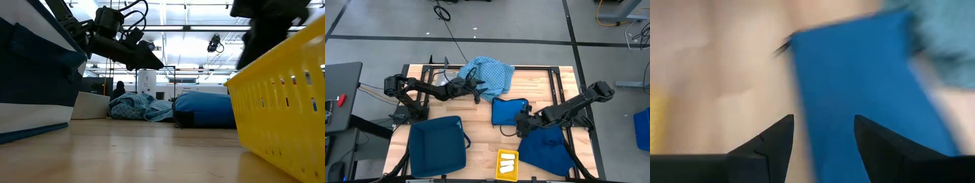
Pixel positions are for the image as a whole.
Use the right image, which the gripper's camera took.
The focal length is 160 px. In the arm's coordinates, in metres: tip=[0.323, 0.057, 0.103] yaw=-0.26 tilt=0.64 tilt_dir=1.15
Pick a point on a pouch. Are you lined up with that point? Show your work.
Pouch: pixel (863, 87)
Going straight down, the gripper lands at: (813, 127)
Gap right in the image ≈ 0.049 m
Gap up in the image ≈ 0.040 m
Image right, in the arm's axes = (cos(yaw), sin(yaw)) = (cos(-0.26), sin(-0.26)) = (0.966, -0.257)
Image up, in the arm's axes = (-sin(yaw), cos(yaw)) = (0.257, 0.966)
Move = gap right * image right + gap up * image up = 0.049 * (0.966, -0.257) + 0.040 * (0.257, 0.966) = (0.058, 0.026) m
Target = tip + move = (0.323, 0.057) + (0.058, 0.026) = (0.381, 0.083) m
Length of the move = sqrt(0.058^2 + 0.026^2) = 0.064 m
Lined up (within 0.02 m)? 0.064 >= 0.02, so no
